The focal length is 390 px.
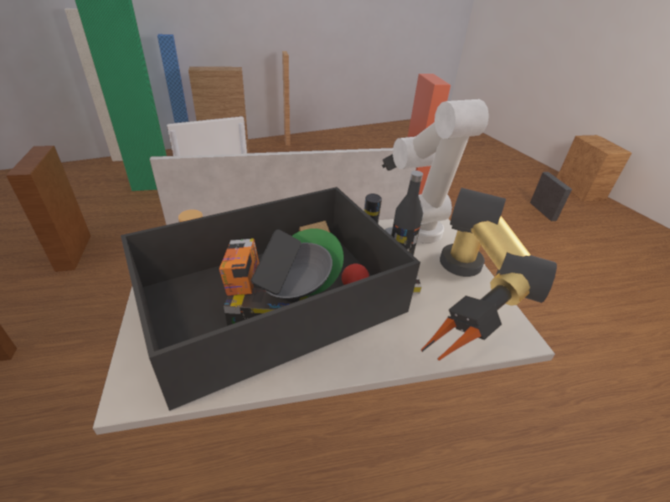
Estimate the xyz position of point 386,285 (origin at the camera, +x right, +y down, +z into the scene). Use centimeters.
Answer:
(11.9, 8.1, 90.7)

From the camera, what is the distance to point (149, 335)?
2.333 feet

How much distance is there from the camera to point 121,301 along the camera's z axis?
87.92 inches

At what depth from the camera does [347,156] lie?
156.2 cm

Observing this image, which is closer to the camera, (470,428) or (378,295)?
(378,295)

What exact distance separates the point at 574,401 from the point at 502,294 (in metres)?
1.444

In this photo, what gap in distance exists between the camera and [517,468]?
1.622m

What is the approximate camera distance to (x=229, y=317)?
0.929 m

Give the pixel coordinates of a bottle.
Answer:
(409,215)

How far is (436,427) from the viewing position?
174.0cm

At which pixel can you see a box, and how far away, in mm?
(239, 267), 887 mm

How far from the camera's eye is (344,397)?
1.832 metres

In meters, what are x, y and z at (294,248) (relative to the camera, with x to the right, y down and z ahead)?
(-0.098, -0.005, 0.942)

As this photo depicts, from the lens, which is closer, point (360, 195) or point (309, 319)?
point (309, 319)

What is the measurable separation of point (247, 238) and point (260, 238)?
39 millimetres

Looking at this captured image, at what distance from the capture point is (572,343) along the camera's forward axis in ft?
7.120

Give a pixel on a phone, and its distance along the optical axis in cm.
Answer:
(276, 262), 91.5 cm

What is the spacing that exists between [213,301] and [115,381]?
0.917 feet

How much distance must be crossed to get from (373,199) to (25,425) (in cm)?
174.0

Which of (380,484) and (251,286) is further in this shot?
(380,484)
